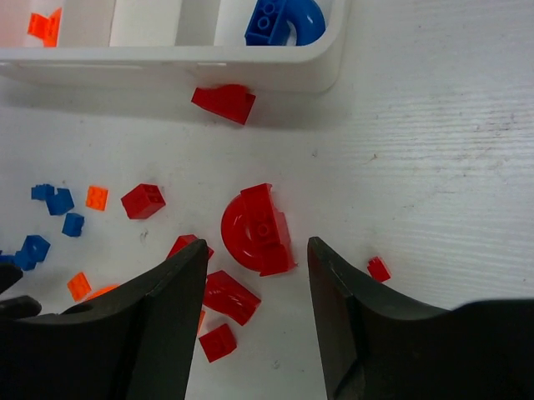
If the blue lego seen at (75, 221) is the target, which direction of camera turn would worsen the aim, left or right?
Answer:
Right
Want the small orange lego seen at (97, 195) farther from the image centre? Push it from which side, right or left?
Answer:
Right
